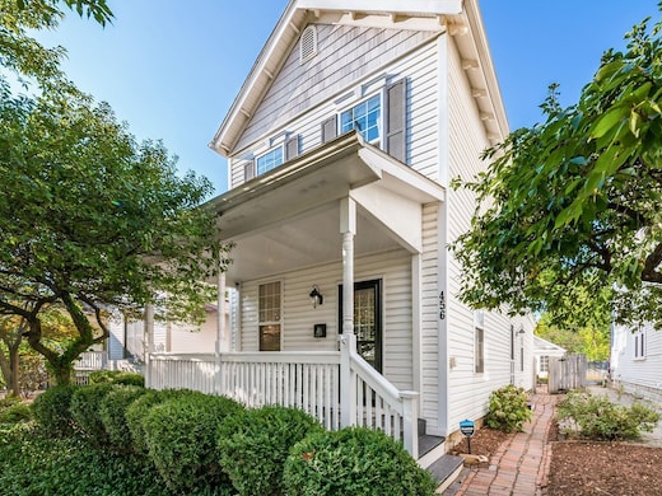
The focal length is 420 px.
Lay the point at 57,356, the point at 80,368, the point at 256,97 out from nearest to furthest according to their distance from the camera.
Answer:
the point at 57,356 → the point at 256,97 → the point at 80,368

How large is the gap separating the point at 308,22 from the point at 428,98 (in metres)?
3.97

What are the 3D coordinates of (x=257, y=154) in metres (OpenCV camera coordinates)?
(-1.72, -2.21, 9.86)

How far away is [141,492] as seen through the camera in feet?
15.5

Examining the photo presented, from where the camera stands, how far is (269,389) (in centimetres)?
495

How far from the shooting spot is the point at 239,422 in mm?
3972

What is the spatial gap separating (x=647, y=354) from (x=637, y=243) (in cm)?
1334

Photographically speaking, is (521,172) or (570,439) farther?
(570,439)

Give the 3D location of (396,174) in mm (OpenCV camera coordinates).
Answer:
(784, -873, 4906)

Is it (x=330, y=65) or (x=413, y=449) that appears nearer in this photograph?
(x=413, y=449)

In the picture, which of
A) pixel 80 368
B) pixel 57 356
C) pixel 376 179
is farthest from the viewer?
pixel 80 368

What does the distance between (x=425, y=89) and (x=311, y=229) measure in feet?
9.58

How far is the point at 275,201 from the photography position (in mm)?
5110

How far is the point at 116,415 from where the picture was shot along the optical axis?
18.4 feet

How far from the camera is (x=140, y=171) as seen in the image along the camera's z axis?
5.50 m

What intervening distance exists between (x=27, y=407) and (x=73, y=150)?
773 cm

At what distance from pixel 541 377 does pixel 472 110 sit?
19.3m

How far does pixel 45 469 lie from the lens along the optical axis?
18.5ft

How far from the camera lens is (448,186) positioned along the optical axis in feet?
19.9

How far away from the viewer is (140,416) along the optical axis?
16.2 feet

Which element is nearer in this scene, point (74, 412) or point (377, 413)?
point (377, 413)

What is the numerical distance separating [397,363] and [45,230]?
4.83 m

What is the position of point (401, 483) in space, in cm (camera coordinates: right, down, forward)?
(52, 172, 302)
